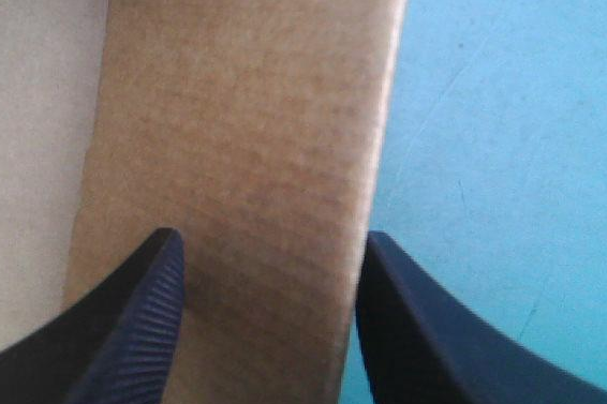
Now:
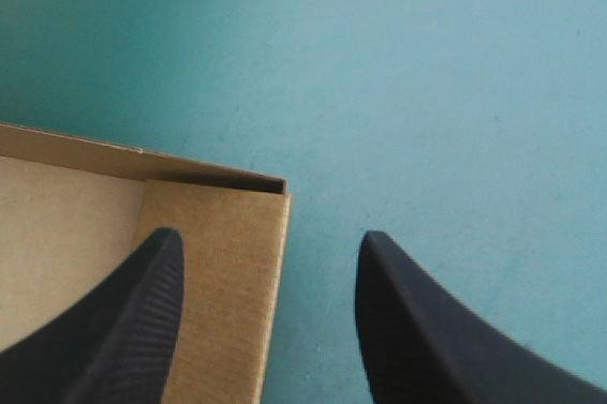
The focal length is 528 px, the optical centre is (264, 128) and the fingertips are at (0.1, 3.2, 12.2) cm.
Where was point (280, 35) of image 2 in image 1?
out of view
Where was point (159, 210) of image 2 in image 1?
[136, 6]
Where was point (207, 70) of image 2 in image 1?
out of view
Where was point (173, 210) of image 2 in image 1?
[158, 2]
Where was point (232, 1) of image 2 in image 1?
out of view
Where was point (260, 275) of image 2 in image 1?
[338, 122]
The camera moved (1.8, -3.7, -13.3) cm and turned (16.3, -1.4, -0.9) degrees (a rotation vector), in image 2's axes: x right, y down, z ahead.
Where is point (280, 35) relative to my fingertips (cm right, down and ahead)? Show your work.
Same point in image 1: out of view, so can't triangulate
Depth ≈ 35.3 cm
Right of the camera = (x − centre x) × depth ÷ focal length = (280 − 264) × 35.3 ÷ 528 = 1.1 cm
Down from the camera = (y − centre y) × depth ÷ focal length = (35 − 128) × 35.3 ÷ 528 = -6.2 cm
Offset = (right, down, depth) − fingertips = (1.1, -6.2, 35.3) − (0.1, 3.2, 12.2) = (1.0, -9.4, 23.1) cm
Is that point where the fingertips would close? no
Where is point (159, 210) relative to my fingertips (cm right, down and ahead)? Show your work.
Same point in image 1: (136, 6)
Lens distortion: small
With the camera's turn undone = (136, 6) rotated by (-16.3, 1.4, 0.9) degrees = (153, 157)
Disparity in y = 157 − 210 = -53 px
Pixels from centre = 157 − 128 = 29 px
Depth = (focal length × move down − pixels from centre × move ahead) ÷ disparity = (528 × (-3.7) − 29 × (-13.3)) ÷ (-53) = (-1953.6 − (-385.7)) ÷ (-53) = -1567.9 ÷ (-53) = 29.6 cm
Right of the camera = (x − centre x) × depth ÷ focal length = (159 − 264) × 29.6 ÷ 528 = -5.9 cm
Down from the camera = (y − centre y) × depth ÷ focal length = (210 − 128) × 29.6 ÷ 528 = 4.6 cm
Offset = (right, down, depth) − fingertips = (-5.9, 4.6, 29.6) − (0.1, 3.2, 12.2) = (-6.0, 1.4, 17.4) cm
Is that point where the fingertips would close? no
